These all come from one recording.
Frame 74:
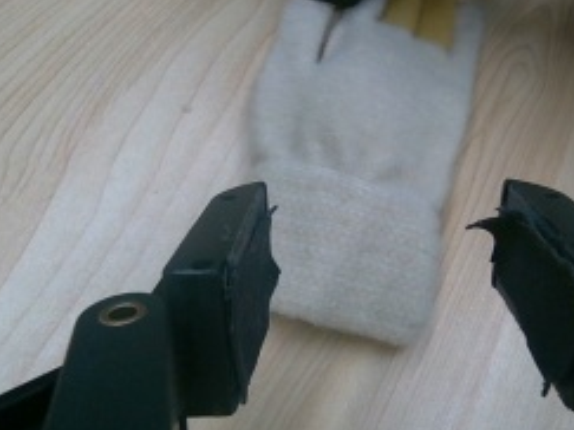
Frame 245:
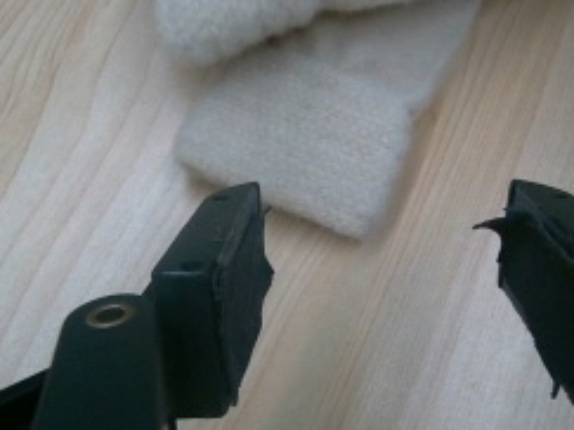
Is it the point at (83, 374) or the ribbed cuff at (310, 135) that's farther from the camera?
ribbed cuff at (310, 135)
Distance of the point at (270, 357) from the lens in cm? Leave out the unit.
16.2
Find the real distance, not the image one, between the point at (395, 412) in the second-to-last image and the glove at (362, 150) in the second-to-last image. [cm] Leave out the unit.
9.7
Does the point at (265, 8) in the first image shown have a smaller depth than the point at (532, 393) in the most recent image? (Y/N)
N
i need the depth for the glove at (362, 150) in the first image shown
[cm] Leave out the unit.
19.9
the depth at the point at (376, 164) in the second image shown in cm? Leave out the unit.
17.2
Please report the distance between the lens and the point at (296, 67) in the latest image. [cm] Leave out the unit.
18.4
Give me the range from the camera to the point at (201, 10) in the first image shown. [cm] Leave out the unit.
25.0
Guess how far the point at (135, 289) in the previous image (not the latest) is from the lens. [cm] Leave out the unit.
18.2
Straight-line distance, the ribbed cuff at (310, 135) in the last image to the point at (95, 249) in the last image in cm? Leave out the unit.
8.1
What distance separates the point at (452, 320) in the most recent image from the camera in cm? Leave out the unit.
16.6
